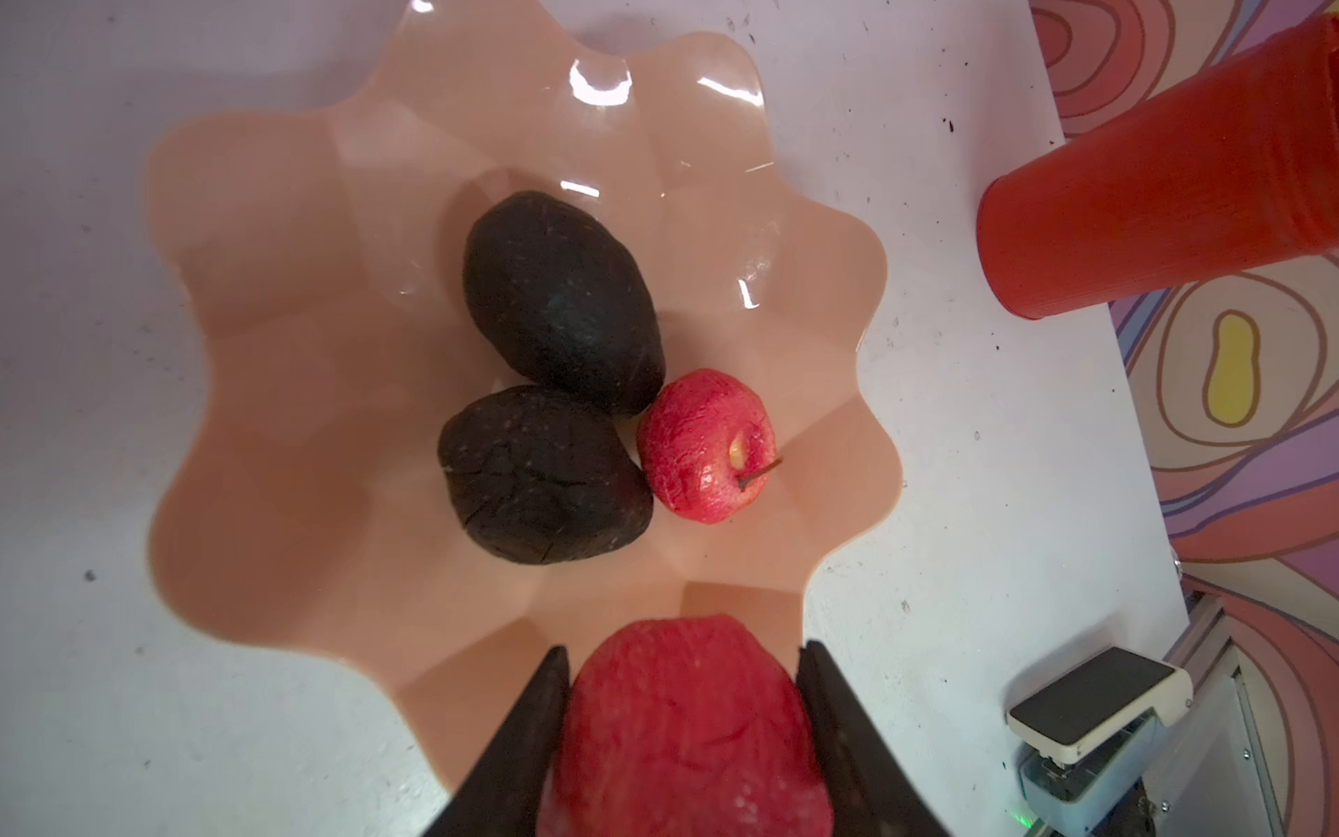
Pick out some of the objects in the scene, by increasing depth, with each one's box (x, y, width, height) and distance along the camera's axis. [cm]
- black avocado: [438, 385, 215, 179]; 14.4 cm
- pink scalloped bowl: [146, 0, 755, 787]; 14.7 cm
- black avocado: [464, 191, 201, 225]; 15.7 cm

